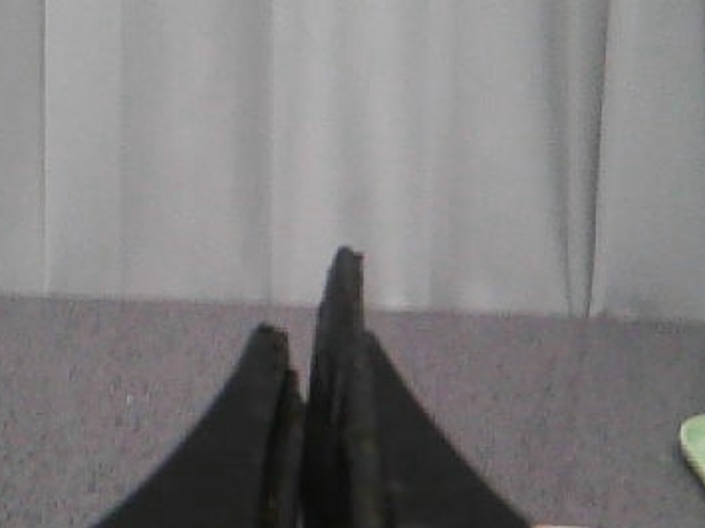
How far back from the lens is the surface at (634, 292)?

808 millimeters.

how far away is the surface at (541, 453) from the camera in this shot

589 millimeters.

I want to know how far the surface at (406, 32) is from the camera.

737 millimeters.

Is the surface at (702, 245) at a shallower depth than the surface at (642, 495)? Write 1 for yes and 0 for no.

0

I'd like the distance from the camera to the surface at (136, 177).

764 millimeters.

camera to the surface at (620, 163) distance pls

766 millimeters.

